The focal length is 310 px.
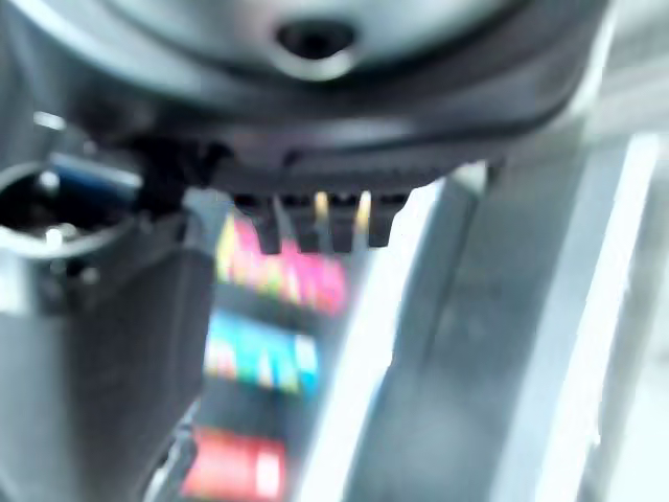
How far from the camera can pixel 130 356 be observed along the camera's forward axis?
0.066m

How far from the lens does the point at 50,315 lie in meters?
0.052

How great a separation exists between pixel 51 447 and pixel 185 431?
0.155 ft

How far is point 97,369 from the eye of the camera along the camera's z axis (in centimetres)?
6.0

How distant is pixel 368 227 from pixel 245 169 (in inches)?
2.35

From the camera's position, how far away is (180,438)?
0.108 meters

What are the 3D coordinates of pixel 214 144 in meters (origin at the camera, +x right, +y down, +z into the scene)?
(-0.021, -0.021, 0.057)

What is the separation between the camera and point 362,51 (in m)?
0.045

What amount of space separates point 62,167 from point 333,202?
0.066 m

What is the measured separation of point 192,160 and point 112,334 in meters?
0.036

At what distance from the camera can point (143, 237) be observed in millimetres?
63

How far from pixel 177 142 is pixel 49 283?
31 mm

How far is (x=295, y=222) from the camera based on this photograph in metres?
0.104

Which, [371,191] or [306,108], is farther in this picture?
[371,191]

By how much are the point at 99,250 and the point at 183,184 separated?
0.067 ft

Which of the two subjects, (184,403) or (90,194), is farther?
(184,403)

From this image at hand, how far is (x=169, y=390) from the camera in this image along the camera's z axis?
0.080 m

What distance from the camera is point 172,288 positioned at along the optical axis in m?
0.073

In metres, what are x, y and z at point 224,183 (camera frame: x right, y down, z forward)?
(-0.023, -0.017, 0.068)

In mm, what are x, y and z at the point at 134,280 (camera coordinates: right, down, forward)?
(-39, 4, 63)

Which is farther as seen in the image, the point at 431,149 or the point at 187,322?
the point at 187,322
